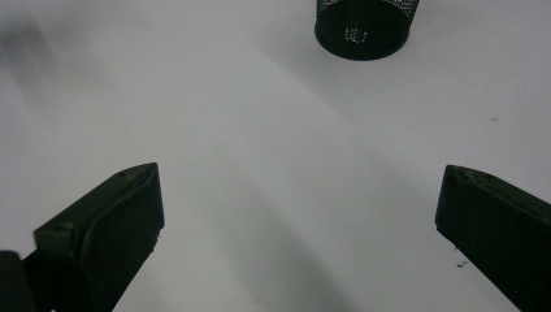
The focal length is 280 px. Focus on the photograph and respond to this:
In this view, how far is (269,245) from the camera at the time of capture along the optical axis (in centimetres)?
17.2

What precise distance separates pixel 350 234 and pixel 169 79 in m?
0.199

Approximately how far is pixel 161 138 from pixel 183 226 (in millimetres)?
76

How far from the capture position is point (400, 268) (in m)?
0.158

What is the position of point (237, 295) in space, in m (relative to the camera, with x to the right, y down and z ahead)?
(-0.021, 0.079, 0.159)

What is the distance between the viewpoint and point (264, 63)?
250 millimetres

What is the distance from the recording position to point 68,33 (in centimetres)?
30.6

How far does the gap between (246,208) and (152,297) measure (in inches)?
2.91

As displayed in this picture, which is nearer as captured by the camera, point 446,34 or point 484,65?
point 484,65

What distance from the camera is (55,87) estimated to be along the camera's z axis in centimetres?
26.5

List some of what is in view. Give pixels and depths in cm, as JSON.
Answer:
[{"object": "small pale label", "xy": [354, 34], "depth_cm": 22.3}]

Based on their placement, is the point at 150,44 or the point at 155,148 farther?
the point at 150,44

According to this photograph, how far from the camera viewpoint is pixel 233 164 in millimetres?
202

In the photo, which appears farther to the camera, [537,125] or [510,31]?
[510,31]

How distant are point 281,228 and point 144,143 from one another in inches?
4.96

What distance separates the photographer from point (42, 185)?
0.210 m

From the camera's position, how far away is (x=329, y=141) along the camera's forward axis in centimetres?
20.3

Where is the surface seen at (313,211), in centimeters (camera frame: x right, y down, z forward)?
(2.5, 3.5, 17.9)
